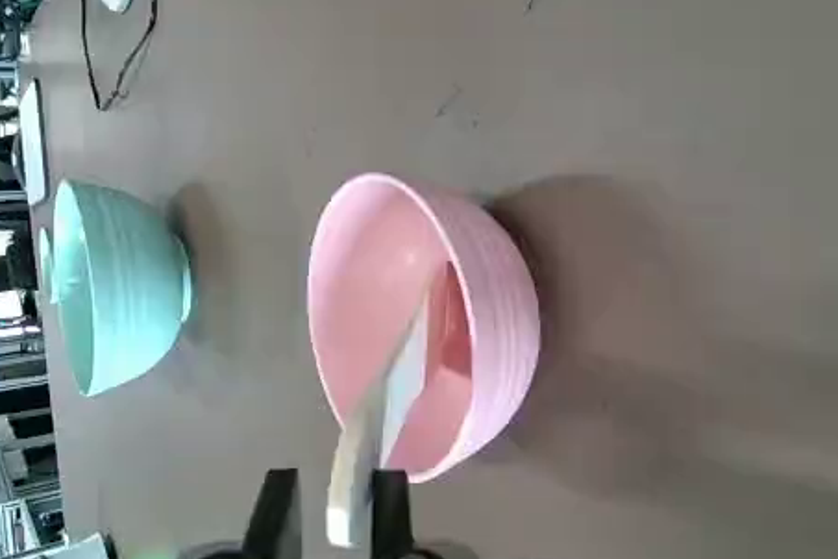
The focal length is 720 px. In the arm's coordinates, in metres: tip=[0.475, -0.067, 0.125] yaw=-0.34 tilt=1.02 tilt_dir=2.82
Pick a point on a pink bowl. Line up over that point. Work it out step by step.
Pink bowl: at (385, 236)
Where the gripper would land: (346, 498)
Error right in the image ≈ -0.139 m (measured parallel to the ground, though from here the point appears right of the landing spot)
Error up in the image ≈ 0.038 m
Image right, in the arm's axes = (cos(yaw), sin(yaw)) = (cos(-0.34), sin(-0.34)) = (0.943, -0.333)
Image up, in the arm's axes = (-sin(yaw), cos(yaw)) = (0.333, 0.943)
Move = error right × image right + error up × image up = -0.139 × (0.943, -0.333) + 0.038 × (0.333, 0.943) = (-0.118, 0.082) m
New position = tip + move = (0.475, -0.067) + (-0.118, 0.082) = (0.357, 0.015) m
Distance to move = √((-0.118)² + 0.082²) = 0.144 m
Lined up already (within 0.02 m)? 0.144 ≥ 0.02, so no
